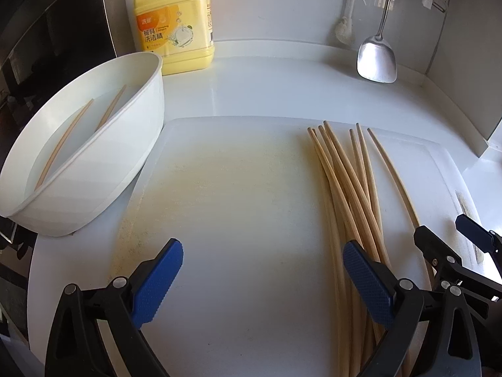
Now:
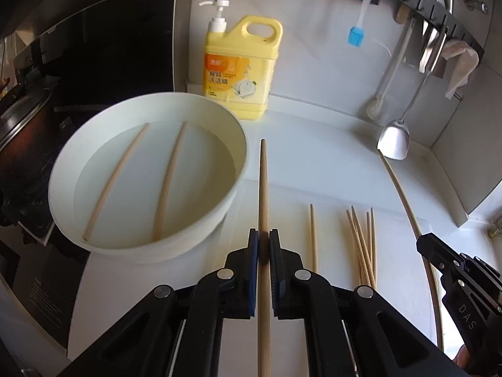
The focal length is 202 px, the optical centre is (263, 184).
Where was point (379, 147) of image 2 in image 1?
[359, 69]
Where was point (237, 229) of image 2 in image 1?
[154, 174]
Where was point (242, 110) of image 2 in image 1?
[185, 60]
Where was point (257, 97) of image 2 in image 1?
[198, 41]
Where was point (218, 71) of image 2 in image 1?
[151, 28]
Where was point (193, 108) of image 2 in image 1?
[126, 68]
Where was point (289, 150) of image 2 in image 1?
[240, 84]
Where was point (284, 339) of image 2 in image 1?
[215, 339]
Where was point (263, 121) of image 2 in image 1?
[215, 68]
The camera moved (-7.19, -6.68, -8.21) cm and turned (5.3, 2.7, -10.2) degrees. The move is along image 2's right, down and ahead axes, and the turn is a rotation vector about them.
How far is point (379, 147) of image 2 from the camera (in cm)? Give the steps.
In image 1: (359, 69)
Lens distortion: too large to triangulate
Depth ≈ 42.3 cm
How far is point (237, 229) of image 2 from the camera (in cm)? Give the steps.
In image 1: (154, 174)
Lens distortion: too large to triangulate
Depth ≈ 24.2 cm
